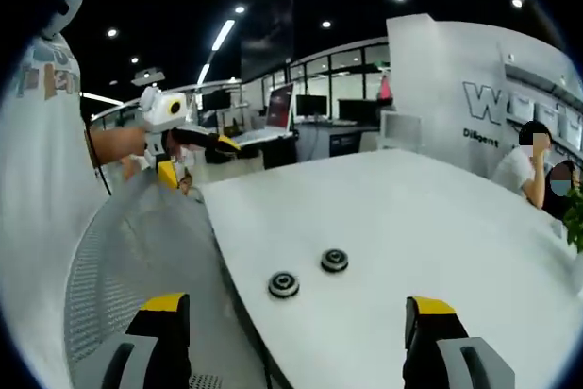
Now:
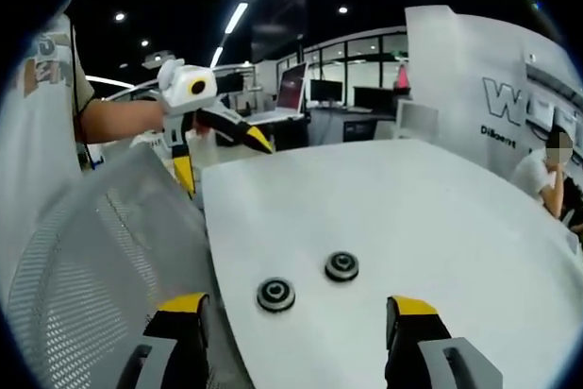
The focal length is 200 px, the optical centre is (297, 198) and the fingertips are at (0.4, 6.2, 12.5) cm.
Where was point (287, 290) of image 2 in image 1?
[292, 280]
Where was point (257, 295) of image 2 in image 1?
[268, 286]
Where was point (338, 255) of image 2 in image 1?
[331, 252]
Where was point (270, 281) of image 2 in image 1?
[278, 274]
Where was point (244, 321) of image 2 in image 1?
[260, 308]
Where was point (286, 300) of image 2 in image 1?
[292, 288]
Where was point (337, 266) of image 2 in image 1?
[330, 260]
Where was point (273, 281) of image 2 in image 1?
[280, 274]
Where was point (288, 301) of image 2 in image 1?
[293, 289]
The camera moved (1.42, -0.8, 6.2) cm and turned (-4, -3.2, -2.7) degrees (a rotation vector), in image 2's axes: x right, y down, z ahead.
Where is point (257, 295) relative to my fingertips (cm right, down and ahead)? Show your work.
Same point in image 1: (268, 286)
Lens distortion: too large to triangulate
Estimated depth: about 20.1 cm
Right of the camera: about -4.5 cm
Down from the camera: about 10.8 cm
Offset = (right, down, depth) - fingertips = (-4.5, 10.8, 20.1) - (0.4, 6.2, 12.5) = (-4.9, 4.6, 7.6) cm
Between the fingers? no
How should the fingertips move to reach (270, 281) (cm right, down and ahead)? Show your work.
Same point in image 1: (278, 274)
Lens distortion: small
Without the rotation = (278, 274) rotated by (4, 3.2, 2.7) degrees = (286, 257)
Parallax in y = 257 - 281 = -24 px
Pixels from centre = 257 - 198 = 59 px
Depth = (focal length * move down - pixels from centre * move ahead) / parallax = (200 * (-0.8) - 59 * 6.2) / (-24) = (-160 - 365.8) / (-24) = -525.8 / (-24) = 21.9 cm
Right of the camera: about -3.2 cm
Down from the camera: about 9.7 cm
Offset = (right, down, depth) - fingertips = (-3.2, 9.7, 21.9) - (0.4, 6.2, 12.5) = (-3.6, 3.5, 9.4) cm
Between the fingers? no
